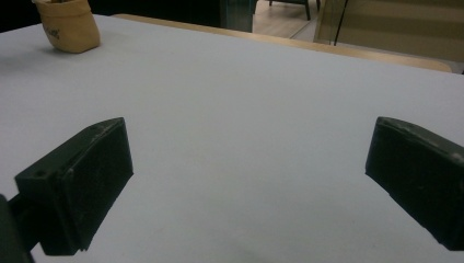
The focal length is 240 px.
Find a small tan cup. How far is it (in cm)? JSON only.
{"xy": [67, 16], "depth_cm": 36.6}
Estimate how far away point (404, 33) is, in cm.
125.7
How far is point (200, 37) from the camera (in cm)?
45.6
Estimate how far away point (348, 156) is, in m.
0.205
